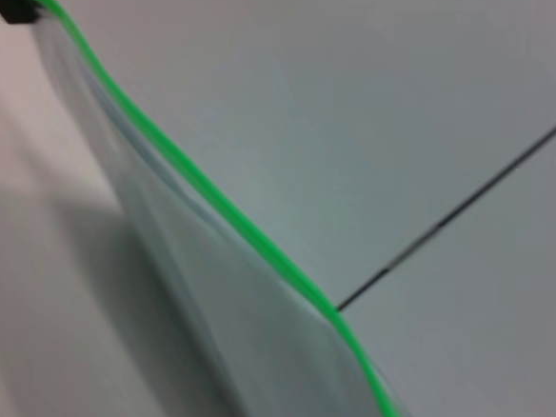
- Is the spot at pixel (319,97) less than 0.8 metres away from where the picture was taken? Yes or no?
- yes
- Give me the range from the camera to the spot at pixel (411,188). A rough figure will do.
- 42 centimetres
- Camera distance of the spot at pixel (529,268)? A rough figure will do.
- 38 centimetres
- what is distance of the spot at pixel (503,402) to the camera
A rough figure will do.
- 38 centimetres
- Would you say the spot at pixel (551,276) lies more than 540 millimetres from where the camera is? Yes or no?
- no
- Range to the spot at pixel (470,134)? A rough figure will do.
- 40 centimetres
